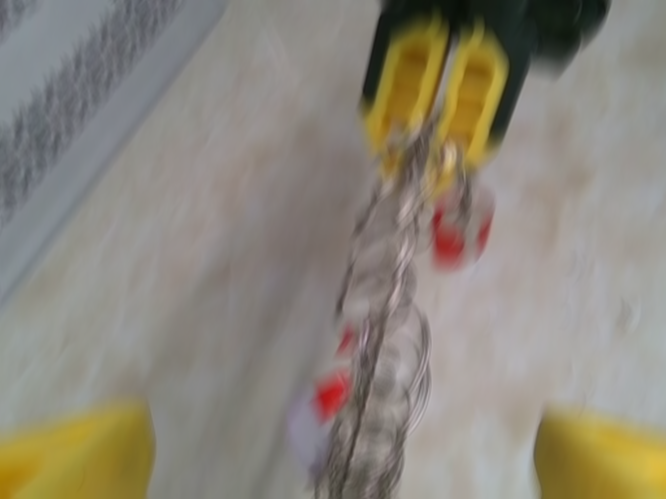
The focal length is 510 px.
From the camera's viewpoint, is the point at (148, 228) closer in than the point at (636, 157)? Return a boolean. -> False
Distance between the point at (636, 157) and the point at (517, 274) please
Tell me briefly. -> Close to 154mm.
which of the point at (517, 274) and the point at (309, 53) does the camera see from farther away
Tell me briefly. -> the point at (309, 53)
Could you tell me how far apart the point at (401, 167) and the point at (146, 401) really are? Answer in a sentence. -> The distance is about 349mm.
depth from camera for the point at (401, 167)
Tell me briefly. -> About 198mm from the camera.
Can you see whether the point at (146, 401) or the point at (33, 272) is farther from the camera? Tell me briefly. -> The point at (33, 272).
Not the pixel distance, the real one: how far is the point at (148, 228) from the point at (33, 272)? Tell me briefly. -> approx 149mm
